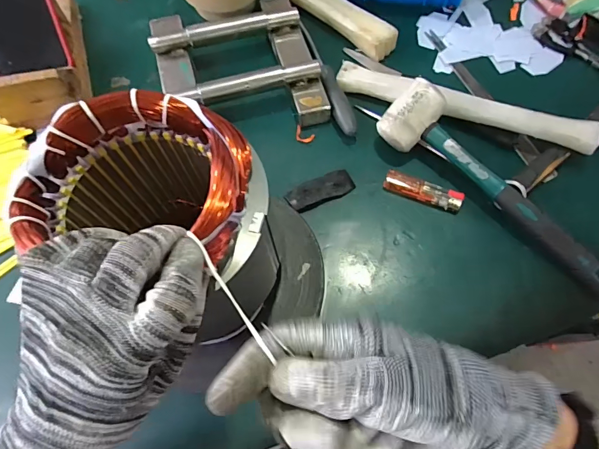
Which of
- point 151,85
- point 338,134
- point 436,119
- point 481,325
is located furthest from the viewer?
point 151,85

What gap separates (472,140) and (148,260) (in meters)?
0.380

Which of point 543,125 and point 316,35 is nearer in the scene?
point 543,125

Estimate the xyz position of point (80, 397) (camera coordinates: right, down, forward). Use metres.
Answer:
(-0.099, 0.080, 0.195)

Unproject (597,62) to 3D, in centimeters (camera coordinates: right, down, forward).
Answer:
(38.7, -21.0, 46.2)

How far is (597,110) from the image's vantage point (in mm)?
410

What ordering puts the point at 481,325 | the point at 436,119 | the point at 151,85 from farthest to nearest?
the point at 151,85, the point at 436,119, the point at 481,325

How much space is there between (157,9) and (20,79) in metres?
0.213

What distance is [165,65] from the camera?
1.597 feet

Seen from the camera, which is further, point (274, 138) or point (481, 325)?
point (274, 138)

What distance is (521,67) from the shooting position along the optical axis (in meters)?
0.470

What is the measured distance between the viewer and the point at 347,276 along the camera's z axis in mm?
389

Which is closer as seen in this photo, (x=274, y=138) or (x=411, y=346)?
(x=411, y=346)

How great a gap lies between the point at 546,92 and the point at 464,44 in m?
0.125

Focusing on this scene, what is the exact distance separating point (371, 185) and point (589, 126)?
0.775 feet

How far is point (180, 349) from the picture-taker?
22.2 cm

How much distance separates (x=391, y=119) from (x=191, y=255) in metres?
0.278

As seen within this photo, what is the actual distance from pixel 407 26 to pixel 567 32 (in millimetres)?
216

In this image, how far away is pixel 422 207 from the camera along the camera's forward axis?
41.5cm

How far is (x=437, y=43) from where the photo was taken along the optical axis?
500 mm

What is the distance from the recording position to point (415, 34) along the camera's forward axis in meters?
0.510

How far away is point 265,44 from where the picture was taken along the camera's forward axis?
52.3 cm

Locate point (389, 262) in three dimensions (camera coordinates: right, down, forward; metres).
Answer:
(0.094, 0.039, 0.392)
